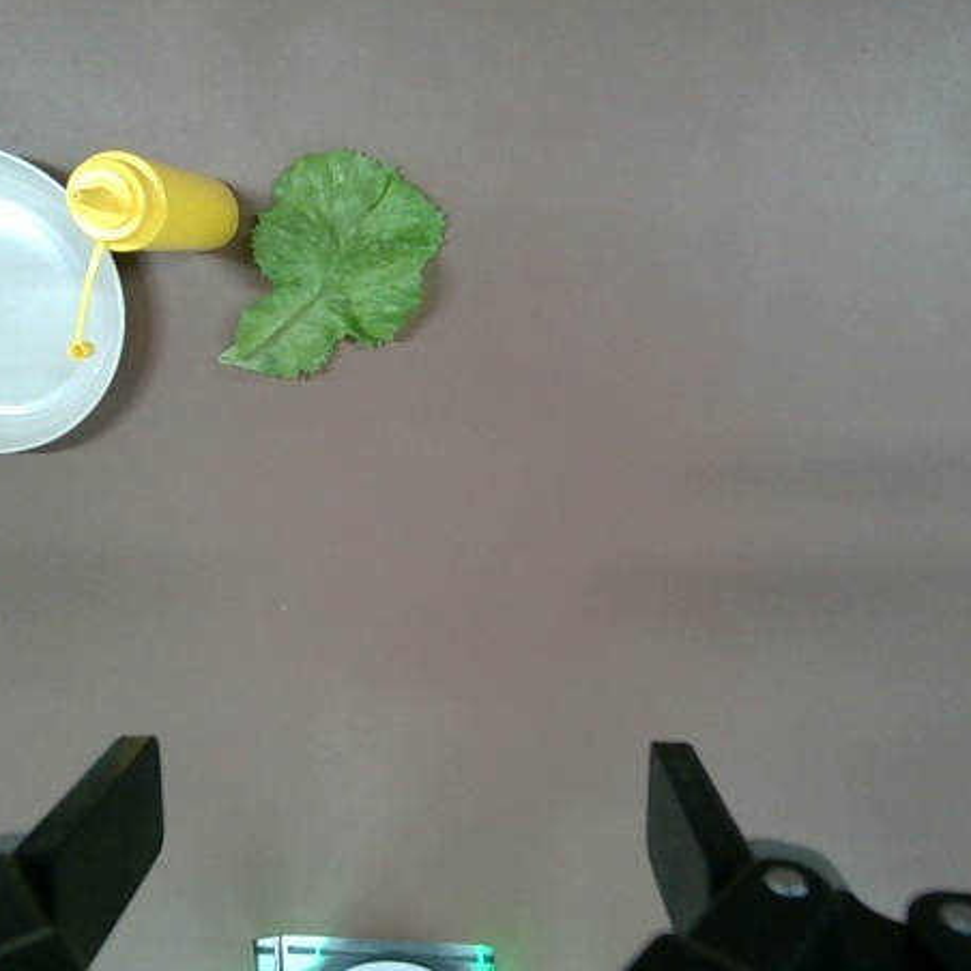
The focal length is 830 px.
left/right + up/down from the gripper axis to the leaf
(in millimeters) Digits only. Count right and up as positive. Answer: (-60, 158)
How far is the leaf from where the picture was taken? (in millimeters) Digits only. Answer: 524
